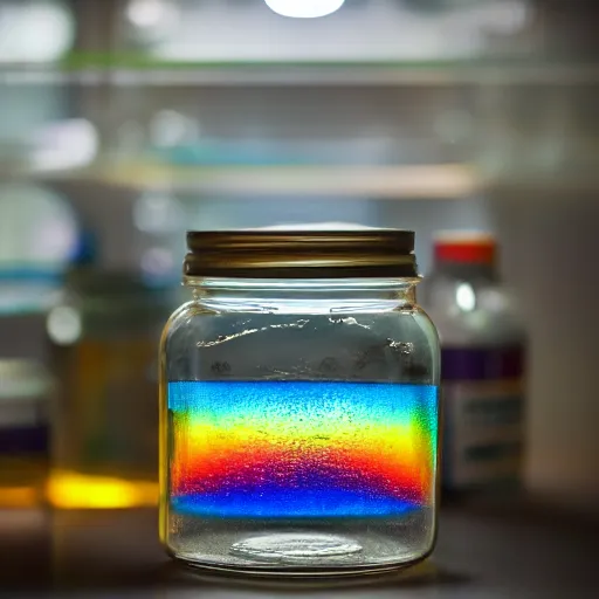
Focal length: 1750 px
The gold metal lid lies at roughly 0.592 metres from the camera.
Measured from the camera, the glass jar is 0.593 metres away.
The spot at 511,445 appears at a camera distance of 0.731 metres.
The spot at 102,305 has a depth from the camera of 0.741 metres.
The camera is separated from the spot at 62,128 by 0.811 metres.
The distance from the camera to the spot at 20,27 is 0.799 metres.
